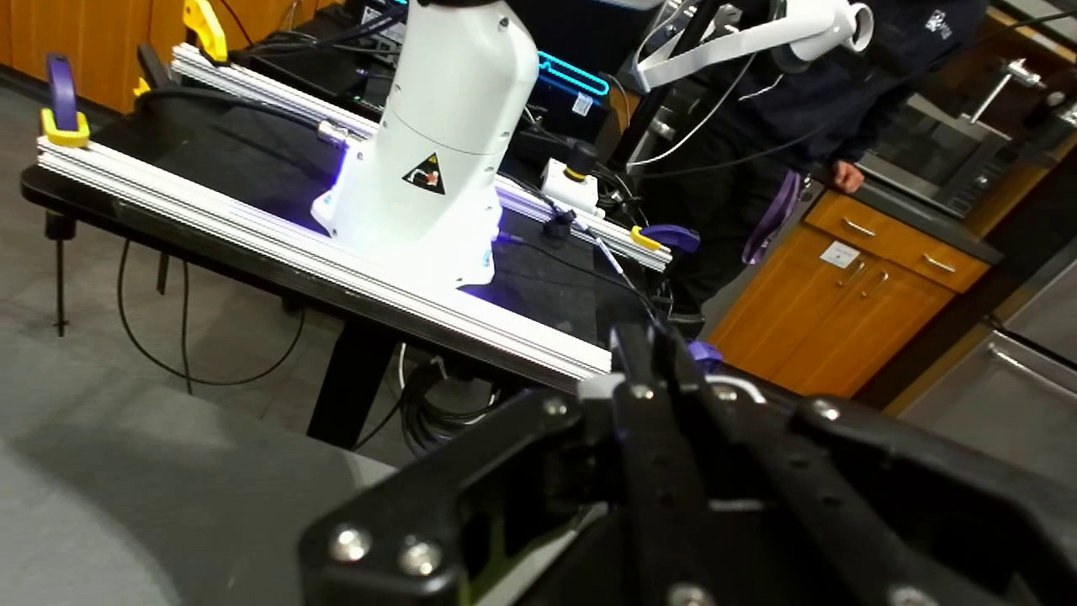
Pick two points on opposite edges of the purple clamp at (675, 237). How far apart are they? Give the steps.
True size ≈ 7.3 cm
Edge pixels: (645, 228), (699, 245)
Size in the image = √((699 - 645)² + (245 - 228)²) = 57 px
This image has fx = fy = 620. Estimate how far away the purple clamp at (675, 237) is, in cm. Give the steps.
Depth = focal length · true size / size in the image = 620 · 7.3 / 57 = 79.4 cm
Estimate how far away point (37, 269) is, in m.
1.392
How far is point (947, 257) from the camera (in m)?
1.940
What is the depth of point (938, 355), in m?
2.005
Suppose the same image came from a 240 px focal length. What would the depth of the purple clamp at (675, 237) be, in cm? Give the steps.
Depth = focal length · true size / size in the image = 240 · 7.3 / 57 = 30.7 cm
